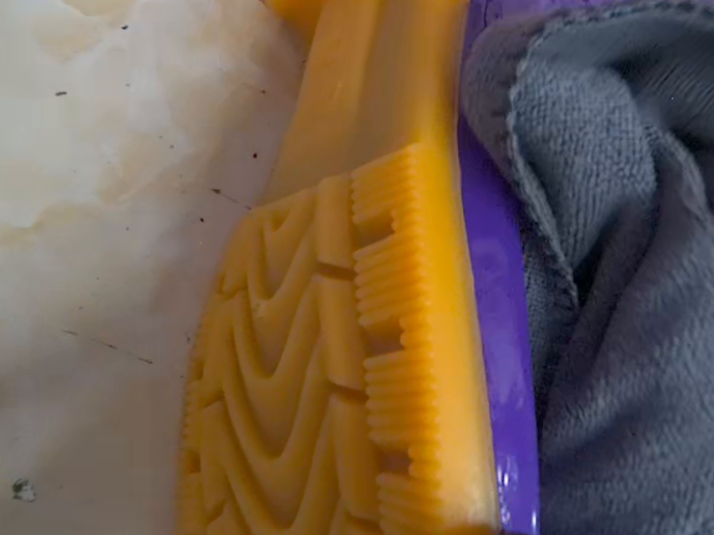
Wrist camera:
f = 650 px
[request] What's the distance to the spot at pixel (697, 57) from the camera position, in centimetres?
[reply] That's 11.5 centimetres.
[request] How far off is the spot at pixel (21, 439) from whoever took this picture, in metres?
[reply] Maybe 0.146 metres.
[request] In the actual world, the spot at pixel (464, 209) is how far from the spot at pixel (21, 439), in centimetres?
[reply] I'd say 10.3 centimetres.
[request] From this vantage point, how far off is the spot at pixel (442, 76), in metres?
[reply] 0.121 metres.
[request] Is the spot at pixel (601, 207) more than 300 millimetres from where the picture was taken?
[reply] No.
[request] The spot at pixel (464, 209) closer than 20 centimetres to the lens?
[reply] Yes.
